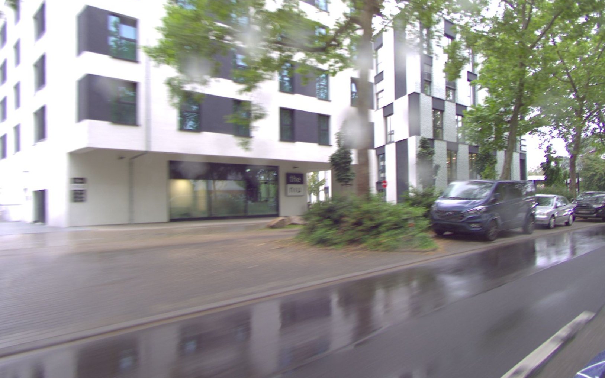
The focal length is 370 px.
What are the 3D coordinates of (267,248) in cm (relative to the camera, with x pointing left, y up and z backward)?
(95, -155, -998)

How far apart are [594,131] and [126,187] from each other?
40.0 meters

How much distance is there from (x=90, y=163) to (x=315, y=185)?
1321 inches

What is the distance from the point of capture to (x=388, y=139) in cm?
3750

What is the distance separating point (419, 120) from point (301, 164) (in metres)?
11.8

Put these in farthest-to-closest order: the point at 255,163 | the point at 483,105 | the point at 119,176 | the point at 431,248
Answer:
1. the point at 255,163
2. the point at 483,105
3. the point at 119,176
4. the point at 431,248

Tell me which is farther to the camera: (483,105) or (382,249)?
(483,105)

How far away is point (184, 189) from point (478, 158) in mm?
52609

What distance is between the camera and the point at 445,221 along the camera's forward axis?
40.1ft

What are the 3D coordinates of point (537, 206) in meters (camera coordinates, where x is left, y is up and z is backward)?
(-9.04, -0.65, -14.43)

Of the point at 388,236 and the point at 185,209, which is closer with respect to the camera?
the point at 388,236

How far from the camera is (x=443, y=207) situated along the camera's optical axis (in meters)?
12.5

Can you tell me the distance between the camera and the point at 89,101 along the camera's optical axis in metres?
16.6

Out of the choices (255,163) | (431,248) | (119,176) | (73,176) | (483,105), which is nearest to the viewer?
(431,248)

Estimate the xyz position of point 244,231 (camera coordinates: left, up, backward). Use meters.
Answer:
(2.32, -1.66, -14.78)

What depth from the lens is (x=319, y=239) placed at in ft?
34.6

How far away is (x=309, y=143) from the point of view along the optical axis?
2462 centimetres

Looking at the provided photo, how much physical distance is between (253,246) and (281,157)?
13435mm

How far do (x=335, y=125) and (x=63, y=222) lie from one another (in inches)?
689

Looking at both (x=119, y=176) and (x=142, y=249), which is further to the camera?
(x=119, y=176)

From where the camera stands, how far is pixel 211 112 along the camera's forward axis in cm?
2035

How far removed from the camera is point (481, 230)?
11.8 m

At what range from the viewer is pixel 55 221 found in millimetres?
19856
